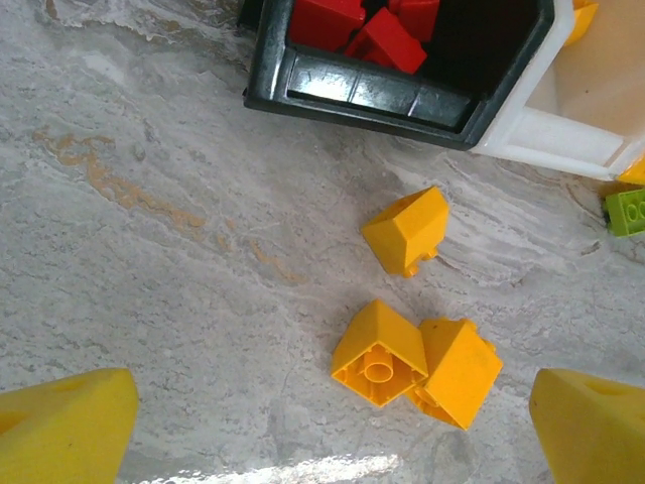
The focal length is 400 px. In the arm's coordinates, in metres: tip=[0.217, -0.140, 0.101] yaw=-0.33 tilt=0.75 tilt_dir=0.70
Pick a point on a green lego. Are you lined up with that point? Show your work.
Green lego: pixel (623, 207)
Where the gripper would land, going straight down: (245, 356)
Offset right in the picture ≈ 0.272 m
Offset up in the picture ≈ 0.094 m
Picture right, in the arm's axes = (cos(yaw), sin(yaw)) = (cos(-0.33), sin(-0.33)) = (0.946, -0.324)
Picture up, in the arm's axes = (-sin(yaw), cos(yaw)) = (0.324, 0.946)
Move = offset right × picture right + offset up × picture up = 0.272 × (0.946, -0.324) + 0.094 × (0.324, 0.946) = (0.288, 0.001) m
Goal = tip + move = (0.217, -0.140) + (0.288, 0.001) = (0.505, -0.139) m
Distance to move = √(0.288² + 0.001²) = 0.288 m
Lined up (within 0.02 m)? 0.288 ≥ 0.02, so no
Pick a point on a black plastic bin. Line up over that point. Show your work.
Black plastic bin: pixel (482, 45)
Where the gripper would land, going straight down: (245, 356)
Offset right in the picture ≈ 0.100 m
Offset up in the picture ≈ 0.147 m
Picture right, in the arm's axes = (cos(yaw), sin(yaw)) = (cos(-0.33), sin(-0.33)) = (0.946, -0.324)
Picture up, in the arm's axes = (-sin(yaw), cos(yaw)) = (0.324, 0.946)
Move = offset right × picture right + offset up × picture up = 0.100 × (0.946, -0.324) + 0.147 × (0.324, 0.946) = (0.142, 0.107) m
Goal = tip + move = (0.217, -0.140) + (0.142, 0.107) = (0.359, -0.033) m
Distance to move = √(0.142² + 0.107²) = 0.178 m
Lined up before moving (within 0.02 m)? 0.178 ≥ 0.02, so no
